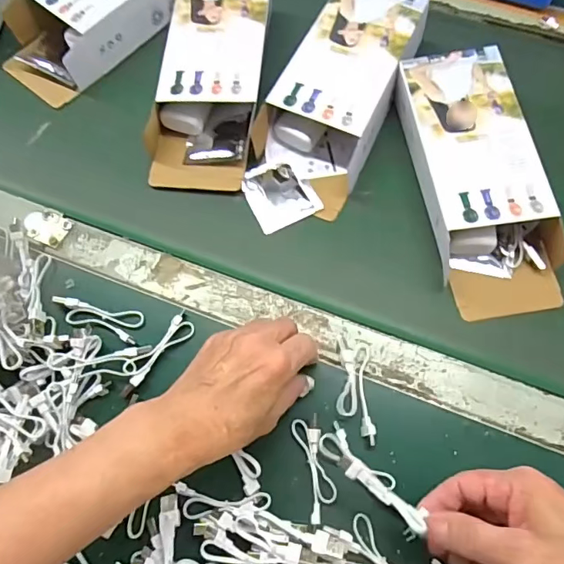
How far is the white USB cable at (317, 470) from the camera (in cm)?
35.3
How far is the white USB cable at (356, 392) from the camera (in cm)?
37.9
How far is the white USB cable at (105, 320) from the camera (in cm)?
39.8
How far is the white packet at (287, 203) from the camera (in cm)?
46.3
